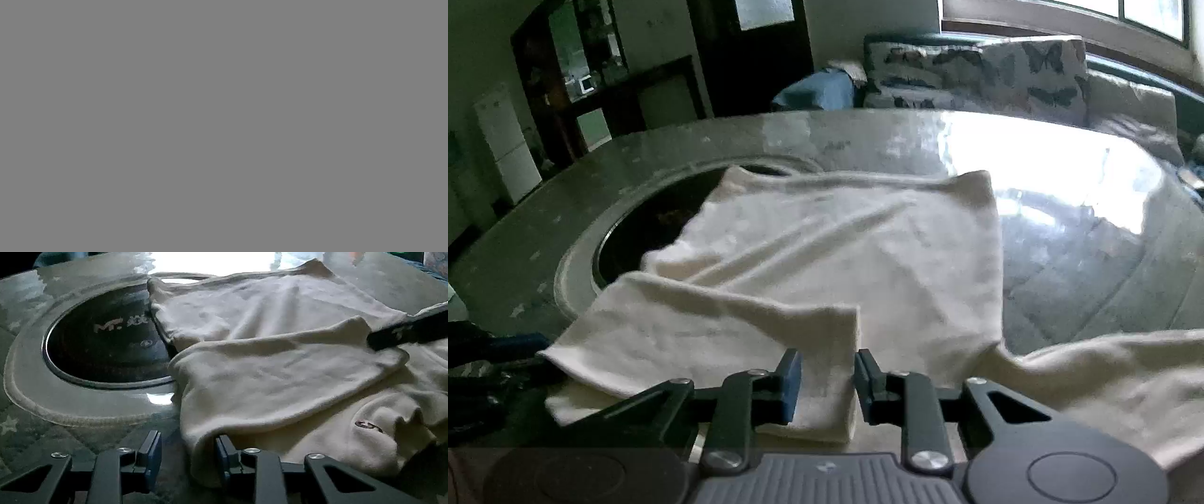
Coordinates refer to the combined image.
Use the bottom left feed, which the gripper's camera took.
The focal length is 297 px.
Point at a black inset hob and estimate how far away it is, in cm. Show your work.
Pixel: (107, 342)
Edge pixels: (49, 364), (157, 329)
Size in the image = sqrt((157 - 49)^2 + (364 - 329)^2) = 114 px
Real size: about 12.3 cm
Distance = focal length * real size / size in the image = 297 * 12.3 / 114 = 32.0 cm
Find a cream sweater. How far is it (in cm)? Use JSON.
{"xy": [269, 342], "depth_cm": 25.1}
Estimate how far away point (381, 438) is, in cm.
15.0
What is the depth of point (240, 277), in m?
0.415
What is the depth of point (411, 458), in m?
0.159
